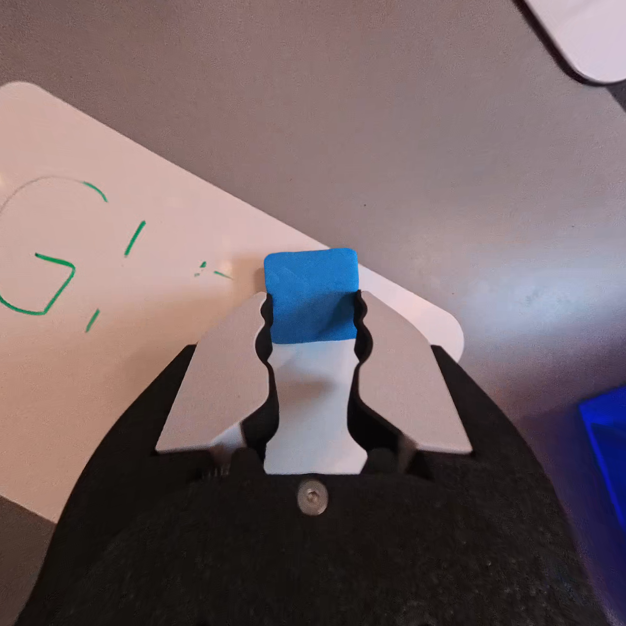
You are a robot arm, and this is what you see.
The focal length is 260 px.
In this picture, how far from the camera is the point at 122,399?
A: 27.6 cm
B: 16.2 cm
B
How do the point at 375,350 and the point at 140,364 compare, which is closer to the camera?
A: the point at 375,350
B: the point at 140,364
A
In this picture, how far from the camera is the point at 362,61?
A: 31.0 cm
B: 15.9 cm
B
